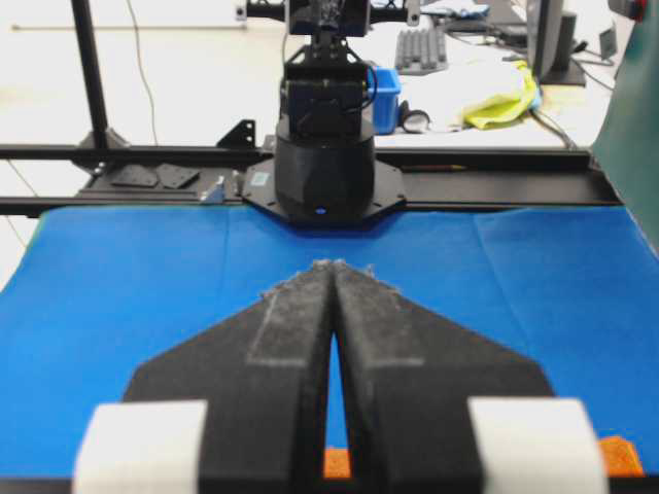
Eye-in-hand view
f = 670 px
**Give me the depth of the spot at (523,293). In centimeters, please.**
59.7 cm

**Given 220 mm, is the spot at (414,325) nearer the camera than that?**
yep

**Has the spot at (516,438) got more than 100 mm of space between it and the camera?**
nope

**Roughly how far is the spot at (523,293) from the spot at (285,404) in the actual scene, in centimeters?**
54.9 cm

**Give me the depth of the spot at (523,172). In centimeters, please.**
83.2 cm

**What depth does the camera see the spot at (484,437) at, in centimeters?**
7.6 cm

